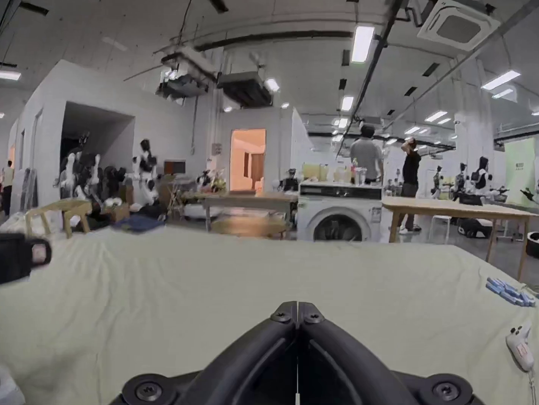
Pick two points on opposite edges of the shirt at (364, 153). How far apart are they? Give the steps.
Real size ~ 51.1 cm
Edges: (355, 141), (377, 169)
Size in the image = sqrt((377 - 355)**2 + (169 - 141)**2) = 36 px
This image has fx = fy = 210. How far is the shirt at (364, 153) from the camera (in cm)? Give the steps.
Distance = focal length * real size / size in the image = 210 * 51.1 / 36 = 298.1 cm
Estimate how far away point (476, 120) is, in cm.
452.2
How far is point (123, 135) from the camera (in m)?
3.906
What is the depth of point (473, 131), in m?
4.616
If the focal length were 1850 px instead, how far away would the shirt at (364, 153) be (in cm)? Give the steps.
Distance = focal length * real size / size in the image = 1850 * 51.1 / 36 = 2626.0 cm
